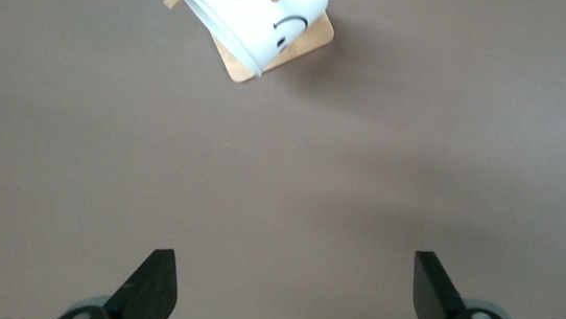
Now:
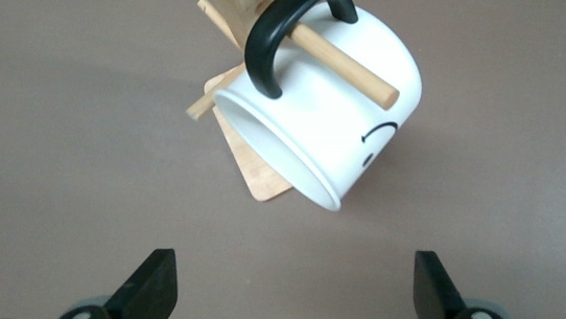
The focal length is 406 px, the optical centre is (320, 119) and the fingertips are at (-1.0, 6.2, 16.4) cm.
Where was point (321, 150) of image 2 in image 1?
[245, 30]
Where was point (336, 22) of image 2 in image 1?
out of view
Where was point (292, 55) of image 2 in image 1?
out of view
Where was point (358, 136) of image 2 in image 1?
[271, 24]
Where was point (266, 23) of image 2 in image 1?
out of view
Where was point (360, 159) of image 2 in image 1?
[274, 41]
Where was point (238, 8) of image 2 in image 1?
out of view
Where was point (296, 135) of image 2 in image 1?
[227, 19]
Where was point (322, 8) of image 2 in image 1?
out of view
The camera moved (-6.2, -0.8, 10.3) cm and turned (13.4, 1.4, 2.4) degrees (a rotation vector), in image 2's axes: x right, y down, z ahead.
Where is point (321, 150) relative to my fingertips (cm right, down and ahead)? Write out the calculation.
Match in image 1: (245, 30)
Lens distortion: small
Without the rotation = (245, 30) rotated by (-13.4, -1.4, -2.4) degrees = (235, 129)
Disparity in x = 235 - 321 = -86 px
Pixels from centre = 235 - 320 = -85 px
Depth = (focal length * move right - pixels from centre * move ahead) / disparity = (406 * (-6.2) - (-85) * 10.3) / (-86) = (-2517.2 - (-875.5)) / (-86) = -1641.7 / (-86) = 19.1 cm
Right of the camera = (x - centre x) * depth / focal length = (321 - 320) * 19.1 / 406 = 0.0 cm
Down from the camera = (y - centre y) * depth / focal length = (150 - 119) * 19.1 / 406 = 1.5 cm
From the fingertips = (right, down, depth) - fingertips = (0.0, 1.5, 19.1) - (-1.0, 6.2, 16.4) = (1.0, -4.7, 2.7) cm
Is that point where the fingertips would close? no
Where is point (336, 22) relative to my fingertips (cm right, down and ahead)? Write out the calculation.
Match in image 1: out of view, so can't triangulate
Depth ≈ 20.7 cm
Right of the camera = (x - centre x) * depth / focal length = (336 - 320) * 20.7 / 406 = 0.8 cm
Down from the camera = (y - centre y) * depth / focal length = (22 - 119) * 20.7 / 406 = -4.9 cm
From the fingertips = (right, down, depth) - fingertips = (0.8, -4.9, 20.7) - (-1.0, 6.2, 16.4) = (1.8, -11.1, 4.3) cm
Is that point where the fingertips would close? no
